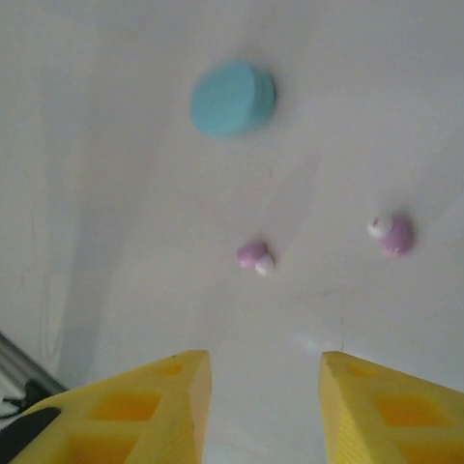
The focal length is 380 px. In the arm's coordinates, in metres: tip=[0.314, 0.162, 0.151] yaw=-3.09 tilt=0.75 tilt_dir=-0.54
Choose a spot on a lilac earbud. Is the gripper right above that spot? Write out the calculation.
Lilac earbud: pixel (393, 231)
Spot straight below the gripper: (420, 280)
Error right in the image ≈ -0.011 m
Error up in the image ≈ 0.027 m
Image right, in the arm's axes = (cos(yaw), sin(yaw)) = (cos(-3.09), sin(-3.09)) = (-0.999, -0.052)
Image up, in the arm's axes = (-sin(yaw), cos(yaw)) = (0.052, -0.999)
Move = error right · image right + error up · image up = -0.011 · (-0.999, -0.052) + 0.027 · (0.052, -0.999) = (0.012, -0.026) m
New position = tip + move = (0.314, 0.162) + (0.012, -0.026) = (0.326, 0.136) m
Distance to move = √(0.012² + (-0.026)²) = 0.029 m
Lined up (within 0.02 m)? 0.029 ≥ 0.02, so no
